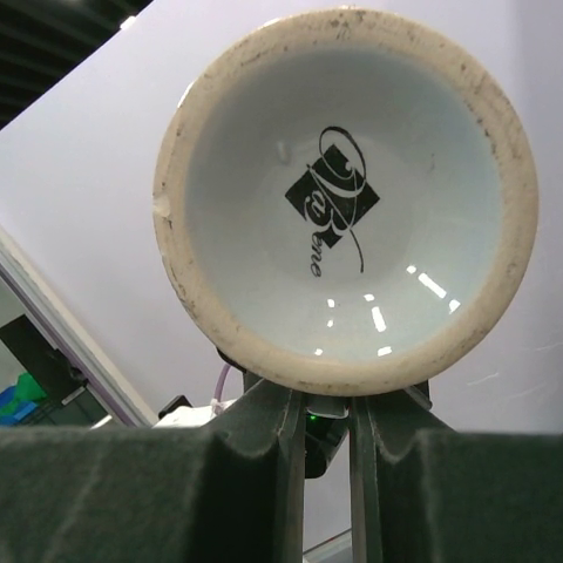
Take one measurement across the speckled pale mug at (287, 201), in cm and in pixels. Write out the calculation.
True size: about 6.7 cm
Opposite edges: (154, 201), (536, 201)
Size in the image = 536 - 154 = 382 px
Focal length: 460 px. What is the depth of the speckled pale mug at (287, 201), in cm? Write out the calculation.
Depth = focal length * true size / size in the image = 460 * 6.7 / 382 = 8.1 cm
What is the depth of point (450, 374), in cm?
79.4
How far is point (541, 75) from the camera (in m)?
0.68
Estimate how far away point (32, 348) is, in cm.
85.9
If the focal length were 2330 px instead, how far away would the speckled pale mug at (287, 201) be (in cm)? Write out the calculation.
Depth = focal length * true size / size in the image = 2330 * 6.7 / 382 = 40.9 cm
